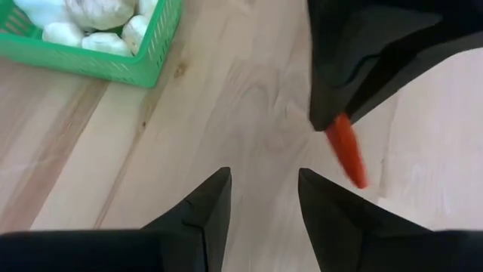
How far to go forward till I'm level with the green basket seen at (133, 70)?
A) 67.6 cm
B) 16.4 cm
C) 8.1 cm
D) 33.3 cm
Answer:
C
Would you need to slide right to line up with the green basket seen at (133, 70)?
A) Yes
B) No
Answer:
B
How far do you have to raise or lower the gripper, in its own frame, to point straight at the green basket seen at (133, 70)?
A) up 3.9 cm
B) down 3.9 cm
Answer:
A
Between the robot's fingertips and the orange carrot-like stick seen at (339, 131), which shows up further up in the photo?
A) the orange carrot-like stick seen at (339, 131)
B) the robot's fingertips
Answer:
A
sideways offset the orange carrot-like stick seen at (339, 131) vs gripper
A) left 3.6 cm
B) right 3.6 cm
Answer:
B
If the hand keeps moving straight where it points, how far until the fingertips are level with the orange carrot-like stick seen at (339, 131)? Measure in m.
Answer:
0.016 m
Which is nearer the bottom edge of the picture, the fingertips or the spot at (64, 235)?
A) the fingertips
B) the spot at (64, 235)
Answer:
B
